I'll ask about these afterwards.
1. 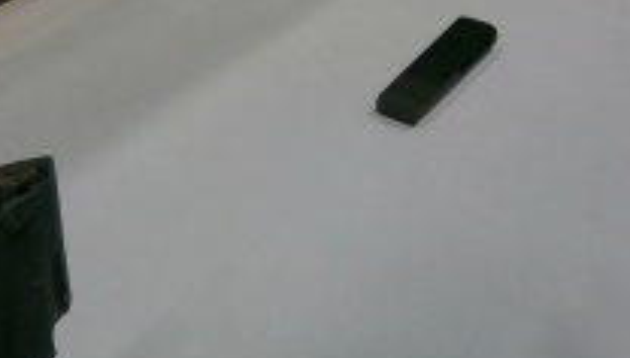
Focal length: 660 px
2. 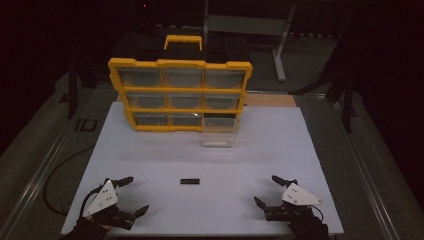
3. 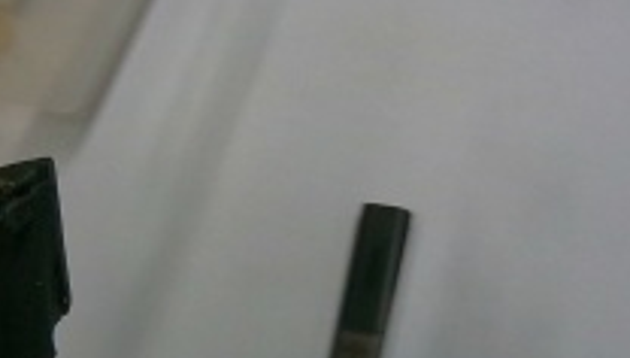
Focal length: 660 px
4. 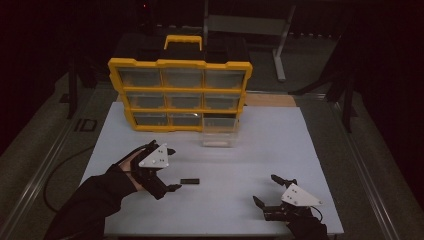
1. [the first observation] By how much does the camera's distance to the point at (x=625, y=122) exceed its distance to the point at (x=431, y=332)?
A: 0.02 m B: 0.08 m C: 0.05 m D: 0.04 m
C
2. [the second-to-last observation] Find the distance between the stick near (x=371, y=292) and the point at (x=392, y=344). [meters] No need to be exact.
0.02 m
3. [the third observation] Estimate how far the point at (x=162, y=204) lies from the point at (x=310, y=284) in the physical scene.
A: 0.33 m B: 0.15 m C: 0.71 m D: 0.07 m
D
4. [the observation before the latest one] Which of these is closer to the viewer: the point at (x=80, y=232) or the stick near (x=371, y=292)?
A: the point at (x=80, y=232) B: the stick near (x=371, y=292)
B
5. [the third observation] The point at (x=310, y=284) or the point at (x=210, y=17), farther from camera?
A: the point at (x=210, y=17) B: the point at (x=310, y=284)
A
